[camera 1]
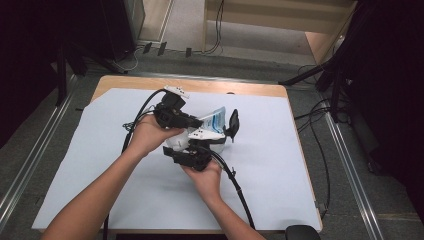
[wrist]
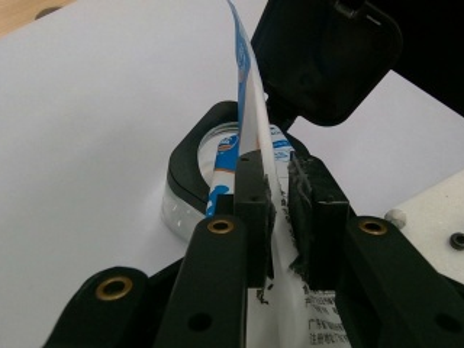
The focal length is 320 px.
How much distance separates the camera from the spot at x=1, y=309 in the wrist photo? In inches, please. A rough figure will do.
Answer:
8 in.
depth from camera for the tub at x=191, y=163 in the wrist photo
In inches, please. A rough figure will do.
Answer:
7 in.
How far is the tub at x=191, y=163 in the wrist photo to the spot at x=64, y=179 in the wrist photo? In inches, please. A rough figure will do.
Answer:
5 in.
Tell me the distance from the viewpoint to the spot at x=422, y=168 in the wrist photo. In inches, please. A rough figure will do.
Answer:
13 in.
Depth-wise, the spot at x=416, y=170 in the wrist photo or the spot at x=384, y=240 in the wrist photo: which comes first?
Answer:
The spot at x=384, y=240 in the wrist photo.
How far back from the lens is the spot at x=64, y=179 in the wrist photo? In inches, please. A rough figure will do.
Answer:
9 in.
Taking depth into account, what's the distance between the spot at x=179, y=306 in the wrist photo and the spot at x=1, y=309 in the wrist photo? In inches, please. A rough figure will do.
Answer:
8 in.
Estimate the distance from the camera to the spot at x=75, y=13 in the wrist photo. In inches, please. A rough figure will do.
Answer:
12 in.
